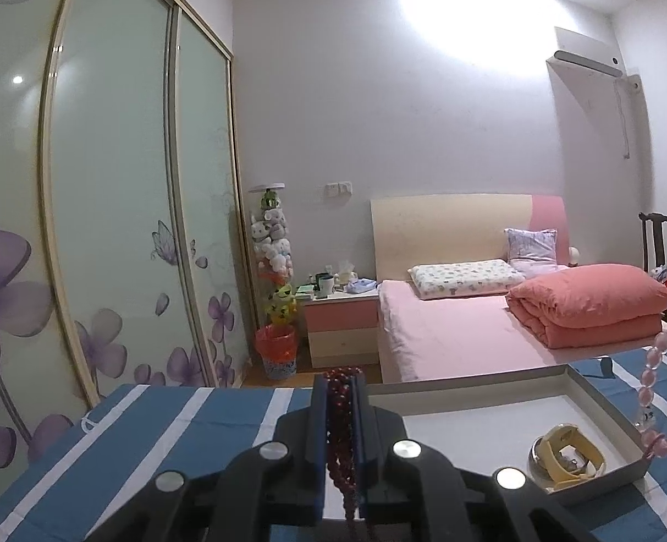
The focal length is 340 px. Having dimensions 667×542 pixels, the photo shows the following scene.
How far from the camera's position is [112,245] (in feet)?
3.21

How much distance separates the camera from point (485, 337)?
1257mm

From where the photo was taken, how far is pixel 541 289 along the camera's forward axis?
119.9cm

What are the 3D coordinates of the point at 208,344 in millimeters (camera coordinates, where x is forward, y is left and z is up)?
(1607, 637, -364)

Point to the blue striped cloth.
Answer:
[165,439]

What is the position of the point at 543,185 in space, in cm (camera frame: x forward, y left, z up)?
(210.8, -154.1, 67.3)

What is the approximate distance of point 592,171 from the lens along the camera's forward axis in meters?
2.05

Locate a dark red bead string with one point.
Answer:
[341,450]

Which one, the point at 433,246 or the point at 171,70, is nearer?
the point at 171,70

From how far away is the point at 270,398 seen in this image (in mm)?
445

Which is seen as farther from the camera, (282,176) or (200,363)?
(282,176)

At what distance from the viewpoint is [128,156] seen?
107.3cm

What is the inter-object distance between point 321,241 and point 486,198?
3.854ft

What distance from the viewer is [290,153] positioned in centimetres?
221.1

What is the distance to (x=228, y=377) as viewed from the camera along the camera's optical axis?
1793 mm

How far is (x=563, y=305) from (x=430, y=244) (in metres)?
1.20

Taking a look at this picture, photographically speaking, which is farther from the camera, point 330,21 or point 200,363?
point 330,21

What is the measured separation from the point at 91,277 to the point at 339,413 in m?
1.06

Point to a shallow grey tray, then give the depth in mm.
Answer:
(610, 422), 250 mm

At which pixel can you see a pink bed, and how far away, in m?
[451, 329], 1.383 m

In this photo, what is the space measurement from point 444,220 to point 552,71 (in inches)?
65.48

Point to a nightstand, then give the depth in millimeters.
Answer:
(341, 323), 2008 millimeters
